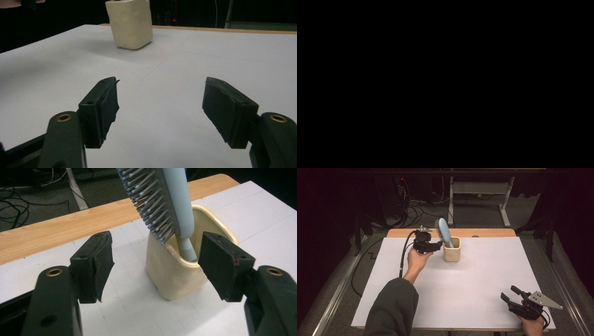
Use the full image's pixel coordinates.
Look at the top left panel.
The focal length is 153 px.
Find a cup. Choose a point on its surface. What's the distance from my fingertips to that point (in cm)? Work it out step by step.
Where the fingertips would meet: at (160, 92), depth: about 11.2 cm
Cup: at (130, 23), depth: about 32.4 cm
Forward = object depth - fingertip depth = 32.4 - 11.2 = 21.2 cm
Right of the fingertips: about -4.6 cm
Down from the fingertips: about -13.4 cm
Distance = sqrt(forward^2 + right^2 + down^2) = sqrt(21.2^2 + (-4.6)^2 + (-13.4)^2) = 25.5 cm
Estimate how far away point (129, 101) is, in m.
0.214
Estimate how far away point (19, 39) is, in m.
0.937
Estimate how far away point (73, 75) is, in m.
0.299
